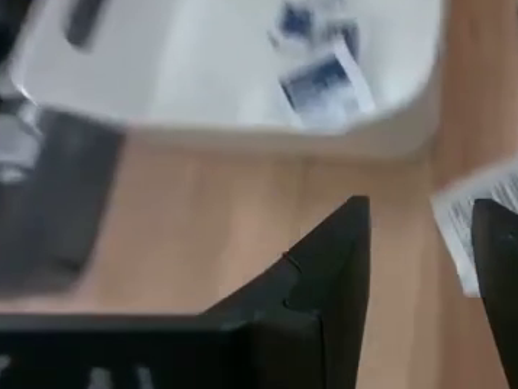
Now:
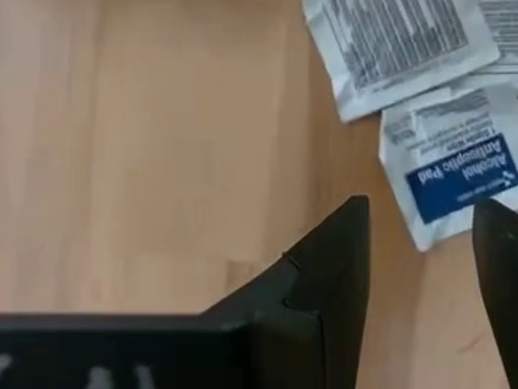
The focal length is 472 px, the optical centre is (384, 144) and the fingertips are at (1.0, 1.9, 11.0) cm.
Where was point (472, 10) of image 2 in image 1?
out of view
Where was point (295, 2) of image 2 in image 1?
[427, 208]
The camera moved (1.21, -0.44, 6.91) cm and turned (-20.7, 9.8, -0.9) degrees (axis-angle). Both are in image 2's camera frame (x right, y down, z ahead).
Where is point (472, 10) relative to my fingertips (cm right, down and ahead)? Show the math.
Same point in image 1: out of view, so can't triangulate
Estimated depth ~ 15.4 cm
Right of the camera = (x - centre x) * depth / focal length = (472 - 384) * 15.4 / 472 = 2.9 cm
Down from the camera = (y - centre y) * depth / focal length = (10 - 144) * 15.4 / 472 = -4.4 cm
From the fingertips = (right, down, depth) - fingertips = (2.9, -4.4, 15.4) - (1.0, 1.9, 11.0) = (1.9, -6.3, 4.4) cm
Between the fingers? no
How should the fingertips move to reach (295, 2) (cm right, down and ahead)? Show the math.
Same point in image 1: (427, 208)
Lens distortion: small
With the camera's turn undone = (427, 208) rotated by (20.7, -9.8, 0.9) degrees = (346, 35)
Parallax in x = 346 - 295 = 51 px
Pixels from centre = 346 - 384 = -38 px
Depth = (focal length * move right - pixels from centre * move ahead) / parallax = (472 * 1.21 - (-38) * 6.91) / 51 = (571.12 - (-262.58)) / 51 = 833.7 / 51 = 16.3 cm
Right of the camera = (x - centre x) * depth / focal length = (295 - 384) * 16.3 / 472 = -3.1 cm
Down from the camera = (y - centre y) * depth / focal length = (2 - 144) * 16.3 / 472 = -4.9 cm
From the fingertips = (right, down, depth) - fingertips = (-3.1, -4.9, 16.3) - (1.0, 1.9, 11.0) = (-4.1, -6.8, 5.3) cm
Between the fingers? no
